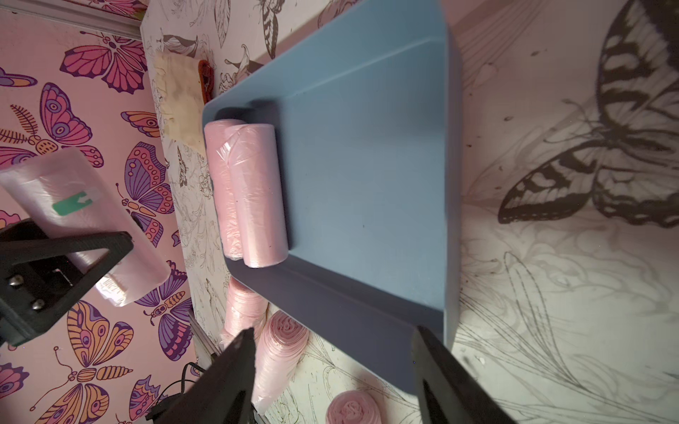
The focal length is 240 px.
Query: Work out the vector from the gripper's fingertips to the roll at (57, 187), giving x, y, z in mm along the camera axes x right, y down, z forward.
Result: -176, -62, 56
